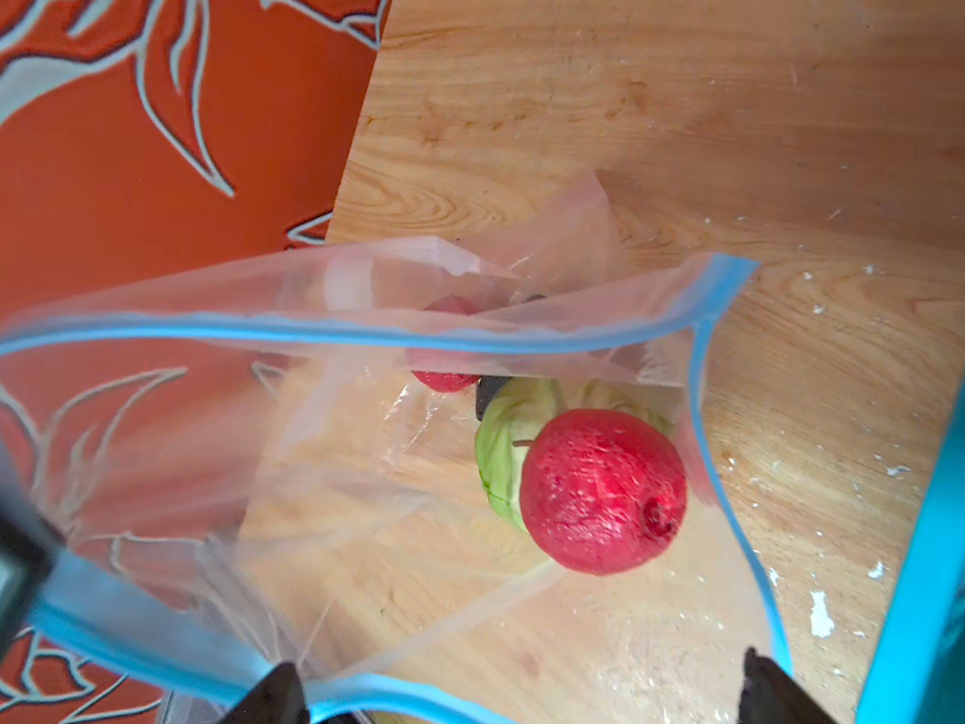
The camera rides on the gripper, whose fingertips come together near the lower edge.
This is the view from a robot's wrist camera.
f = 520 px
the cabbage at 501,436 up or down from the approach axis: down
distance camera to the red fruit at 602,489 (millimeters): 187
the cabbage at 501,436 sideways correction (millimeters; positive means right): -9
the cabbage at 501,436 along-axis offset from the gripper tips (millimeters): 177
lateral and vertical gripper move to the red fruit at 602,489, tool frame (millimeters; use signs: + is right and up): (30, -27)
